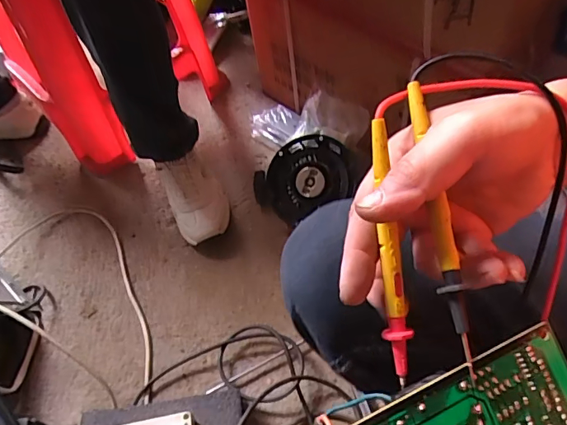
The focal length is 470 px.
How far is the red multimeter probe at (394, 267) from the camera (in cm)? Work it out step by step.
Opposite edges: (384, 119), (402, 386)
True size ≈ 13.2 cm
Size in pixels = √((402 − 384)² + (386 − 119)²) = 268 px
Depth = focal length × true size / size in pixels = 470 × 13.2 / 268 = 23.1 cm
